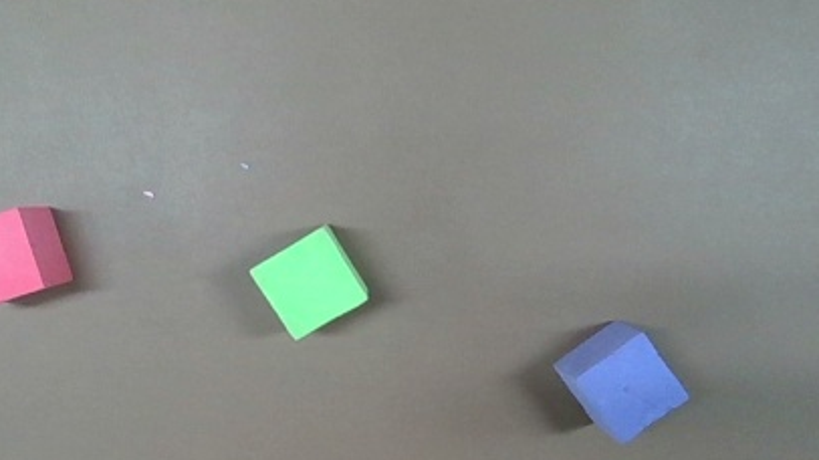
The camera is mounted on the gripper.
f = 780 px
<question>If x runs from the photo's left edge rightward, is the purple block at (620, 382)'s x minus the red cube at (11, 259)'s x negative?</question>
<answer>No</answer>
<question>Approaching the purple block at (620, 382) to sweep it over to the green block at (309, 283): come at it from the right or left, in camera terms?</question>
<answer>Right</answer>
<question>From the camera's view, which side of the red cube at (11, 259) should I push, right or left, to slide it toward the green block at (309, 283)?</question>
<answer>Left</answer>
